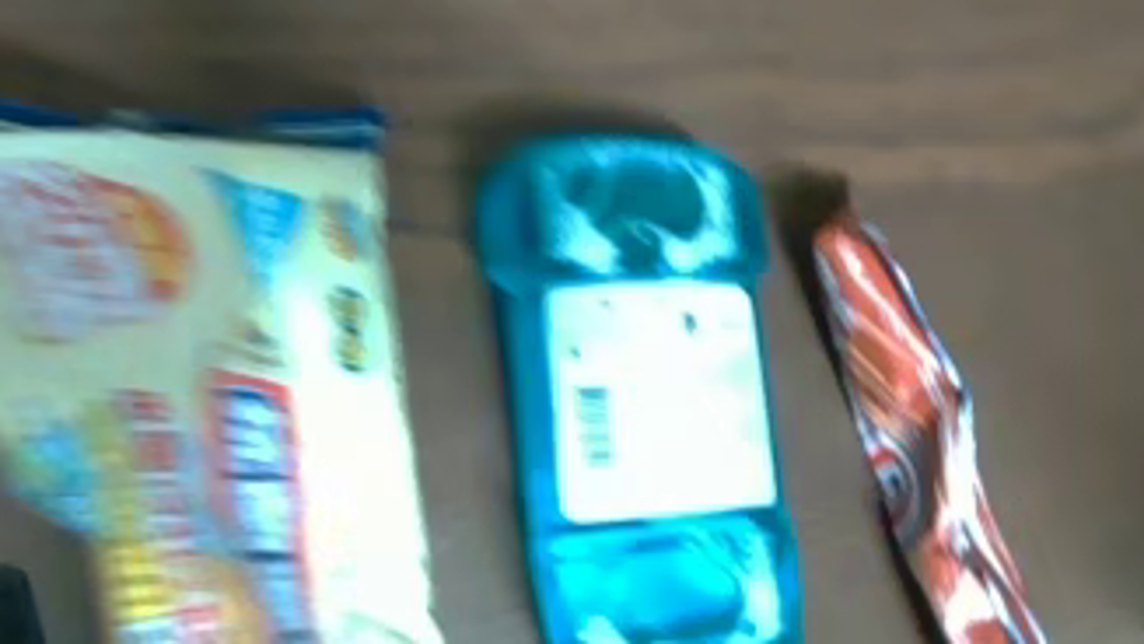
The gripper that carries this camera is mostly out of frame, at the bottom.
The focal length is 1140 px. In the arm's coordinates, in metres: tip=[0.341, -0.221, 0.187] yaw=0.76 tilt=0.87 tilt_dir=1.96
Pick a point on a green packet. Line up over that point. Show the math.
Green packet: at (134, 281)
Going straight down, the gripper lands at: (306, 628)
Gap right in the image ≈ -0.038 m
Gap up in the image ≈ 0.059 m
Image right, in the arm's axes = (cos(yaw), sin(yaw)) = (cos(0.76), sin(0.76)) = (0.725, 0.689)
Image up, in the arm's axes = (-sin(yaw), cos(yaw)) = (-0.689, 0.725)
Move = gap right × image right + gap up × image up = -0.038 × (0.725, 0.689) + 0.059 × (-0.689, 0.725) = (-0.068, 0.017) m
Target = tip + move = (0.341, -0.221) + (-0.068, 0.017) = (0.273, -0.204) m
Distance to move = √((-0.068)² + 0.017²) = 0.070 m
Already lined up (within 0.02 m)? 0.070 ≥ 0.02, so no
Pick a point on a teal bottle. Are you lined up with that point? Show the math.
Teal bottle: at (624, 218)
Going straight down, the gripper lands at: (306, 628)
Gap right in the image ≈ 0.075 m
Gap up in the image ≈ 0.100 m
Image right, in the arm's axes = (cos(yaw), sin(yaw)) = (cos(0.76), sin(0.76)) = (0.725, 0.689)
Image up, in the arm's axes = (-sin(yaw), cos(yaw)) = (-0.689, 0.725)
Move = gap right × image right + gap up × image up = 0.075 × (0.725, 0.689) + 0.100 × (-0.689, 0.725) = (-0.015, 0.124) m
Target = tip + move = (0.341, -0.221) + (-0.015, 0.124) = (0.326, -0.097) m
Distance to move = √((-0.015)² + 0.124²) = 0.125 m
Lined up (within 0.02 m)? 0.125 ≥ 0.02, so no
